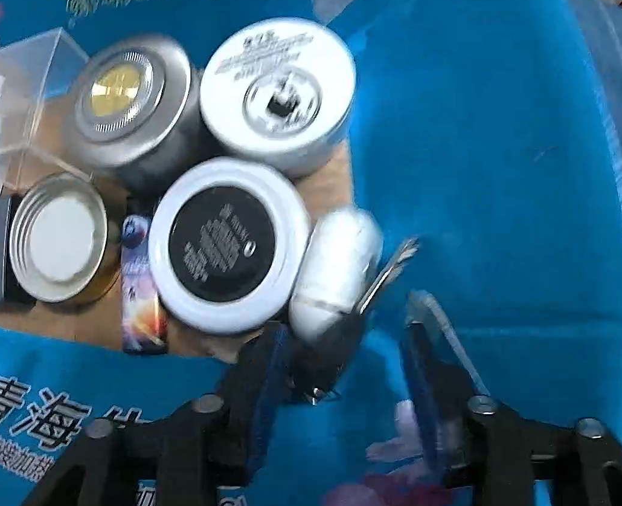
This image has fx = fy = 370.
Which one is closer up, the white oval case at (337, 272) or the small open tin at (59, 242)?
The white oval case is closest.
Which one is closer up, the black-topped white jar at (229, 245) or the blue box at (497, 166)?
The blue box is closest.
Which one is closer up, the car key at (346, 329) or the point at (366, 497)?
The point at (366, 497) is closest.
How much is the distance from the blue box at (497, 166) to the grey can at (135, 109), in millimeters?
It's about 132 millimeters.
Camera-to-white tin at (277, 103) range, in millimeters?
About 129 millimeters.
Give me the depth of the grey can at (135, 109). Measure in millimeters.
The depth is 125 millimeters.
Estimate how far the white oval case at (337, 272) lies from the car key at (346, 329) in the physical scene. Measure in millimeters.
About 20 millimeters apart.
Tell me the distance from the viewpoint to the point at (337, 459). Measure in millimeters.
109 millimeters, roughly.
